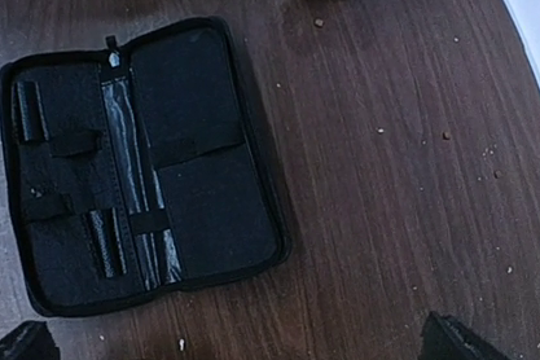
Prompt: To centre the case at pixel (x=143, y=196), which direction would be productive to pan, left or right?
Options: left | right
Response: left

Prompt: Between the case at pixel (x=143, y=196) and the image centre, which has the smaller pixel x-coordinate, the object or the centre?
Options: the centre | the object
Response: the object

